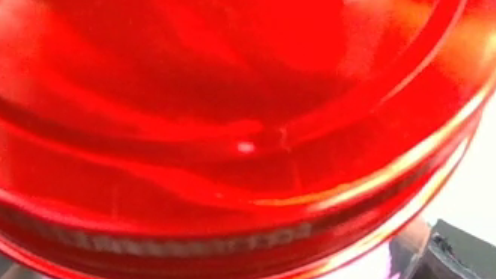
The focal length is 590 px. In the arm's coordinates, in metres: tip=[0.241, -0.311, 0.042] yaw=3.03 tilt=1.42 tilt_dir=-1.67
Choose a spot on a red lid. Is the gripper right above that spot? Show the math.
Red lid: pixel (181, 12)
Going straight down, the gripper lands at: (204, 191)
Gap right in the image ≈ 0.004 m
Gap up in the image ≈ -0.028 m (measured in the arm's xy plane; from this camera angle, the point appears above the landing spot)
Image right, in the arm's axes = (cos(yaw), sin(yaw)) = (cos(3.03), sin(3.03)) = (-0.994, 0.111)
Image up, in the arm's axes = (-sin(yaw), cos(yaw)) = (-0.111, -0.994)
Move = gap right · image right + gap up · image up = 0.004 · (-0.994, 0.111) + (-0.028) · (-0.111, -0.994) = (-0.001, 0.028) m
New position = tip + move = (0.241, -0.311) + (-0.001, 0.028) = (0.240, -0.283) m
Distance to move = √((-0.001)² + 0.028²) = 0.028 m
Lined up (within 0.02 m)? 0.028 ≥ 0.02, so no
